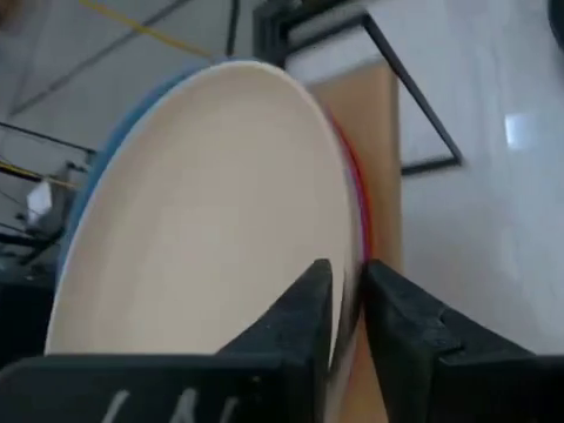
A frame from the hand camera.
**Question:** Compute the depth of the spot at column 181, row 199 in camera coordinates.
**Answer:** ~0.200m

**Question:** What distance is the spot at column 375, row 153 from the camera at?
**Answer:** ~0.180m

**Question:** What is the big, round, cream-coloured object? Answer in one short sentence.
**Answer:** It looks like a plate or shallow dish.

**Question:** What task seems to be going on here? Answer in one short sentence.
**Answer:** The gripper seems to be picking up or placing a plate.

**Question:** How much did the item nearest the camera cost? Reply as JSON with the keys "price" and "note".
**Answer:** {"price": null, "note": "The photo doesn't show what it cost, so I can't tell."}

